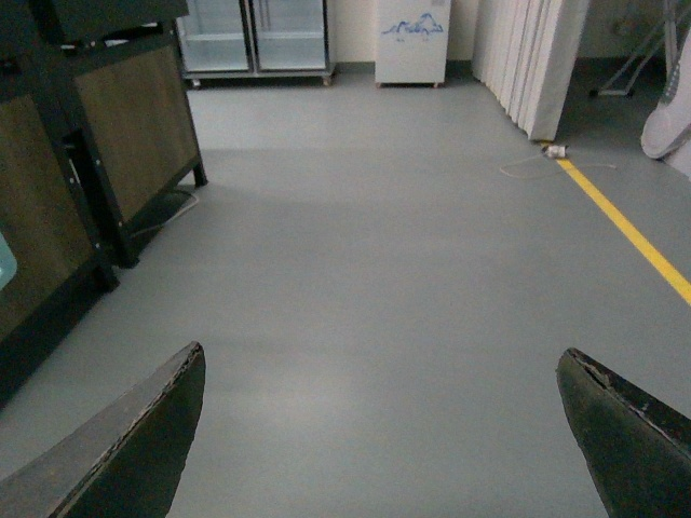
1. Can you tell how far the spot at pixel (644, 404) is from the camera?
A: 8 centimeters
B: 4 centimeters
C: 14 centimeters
A
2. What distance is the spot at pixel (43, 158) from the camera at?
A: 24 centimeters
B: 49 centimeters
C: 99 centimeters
C
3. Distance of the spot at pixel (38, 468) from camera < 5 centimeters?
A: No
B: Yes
A
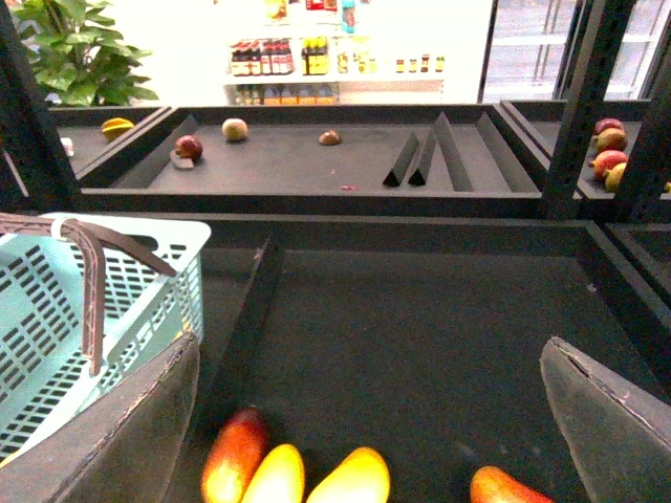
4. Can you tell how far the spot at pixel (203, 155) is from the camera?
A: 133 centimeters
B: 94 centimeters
A
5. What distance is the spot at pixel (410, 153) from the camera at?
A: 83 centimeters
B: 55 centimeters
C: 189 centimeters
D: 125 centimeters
D
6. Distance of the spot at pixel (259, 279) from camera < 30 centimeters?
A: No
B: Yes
A
